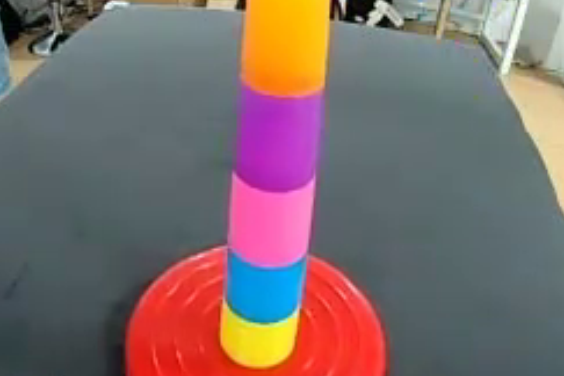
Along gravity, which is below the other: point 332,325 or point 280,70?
point 332,325
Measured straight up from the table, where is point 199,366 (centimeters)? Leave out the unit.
2.4
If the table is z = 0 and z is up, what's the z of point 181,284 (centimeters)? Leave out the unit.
2.3
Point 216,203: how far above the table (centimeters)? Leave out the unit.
0.0
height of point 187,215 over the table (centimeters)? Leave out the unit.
0.0
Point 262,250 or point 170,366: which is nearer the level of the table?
point 170,366
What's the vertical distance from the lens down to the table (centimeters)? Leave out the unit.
28.7
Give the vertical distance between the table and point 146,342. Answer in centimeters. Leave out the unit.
2.4
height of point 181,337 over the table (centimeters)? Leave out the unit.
2.4
